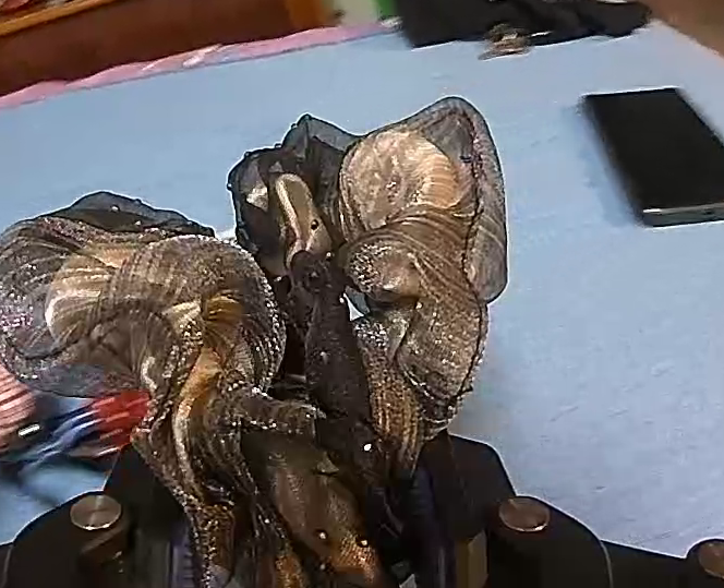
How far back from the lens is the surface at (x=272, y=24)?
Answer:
84.1 cm
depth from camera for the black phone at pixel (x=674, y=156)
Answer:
35.3 cm
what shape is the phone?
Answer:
a flat rectangle
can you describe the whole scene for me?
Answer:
a shiny, sheer piece of gold and black fabric is bunched up in front of the camera, with dark gripper parts along the bottom edge. behind it is a light blue surface with a dark phone lying on the right and some black material near the top. there's also something red and blue partly visible on the left.
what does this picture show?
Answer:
a bunched-up piece of glittery, sheer gold and black fabric held close to the camera over a light blue surface.
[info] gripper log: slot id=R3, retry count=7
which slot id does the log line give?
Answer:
R3
